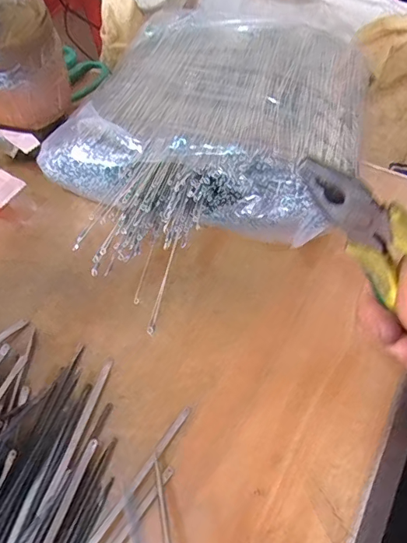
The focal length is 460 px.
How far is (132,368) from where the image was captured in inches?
11.69

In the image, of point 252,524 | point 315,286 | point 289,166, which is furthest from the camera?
point 315,286

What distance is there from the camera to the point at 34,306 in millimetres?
327

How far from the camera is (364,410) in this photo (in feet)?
0.93

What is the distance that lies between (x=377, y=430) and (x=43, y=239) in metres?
0.27

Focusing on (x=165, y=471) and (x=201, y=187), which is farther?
(x=201, y=187)

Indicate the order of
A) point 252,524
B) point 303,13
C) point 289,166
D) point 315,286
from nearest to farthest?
point 252,524 → point 289,166 → point 315,286 → point 303,13

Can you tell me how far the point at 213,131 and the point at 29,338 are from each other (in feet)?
0.62

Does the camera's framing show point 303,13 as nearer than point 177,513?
No

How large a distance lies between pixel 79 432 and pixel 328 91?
0.964 ft

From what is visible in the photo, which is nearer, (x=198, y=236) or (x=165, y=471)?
(x=165, y=471)

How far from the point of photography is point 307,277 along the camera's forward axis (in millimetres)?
333

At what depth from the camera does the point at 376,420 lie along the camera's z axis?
0.28 m

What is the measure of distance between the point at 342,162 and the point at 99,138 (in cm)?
16.7

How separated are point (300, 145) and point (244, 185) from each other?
0.154 ft

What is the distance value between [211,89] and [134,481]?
276 mm

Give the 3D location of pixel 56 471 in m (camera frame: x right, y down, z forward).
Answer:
(-0.084, 0.114, 0.261)

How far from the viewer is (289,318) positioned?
32.1 centimetres

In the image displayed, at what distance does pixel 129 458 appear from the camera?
269 millimetres

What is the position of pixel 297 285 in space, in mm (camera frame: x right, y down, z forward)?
(68, 10, 332)

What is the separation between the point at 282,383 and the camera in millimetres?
297

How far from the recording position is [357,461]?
0.879 feet

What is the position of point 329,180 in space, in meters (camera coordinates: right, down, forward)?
(0.058, -0.042, 0.212)
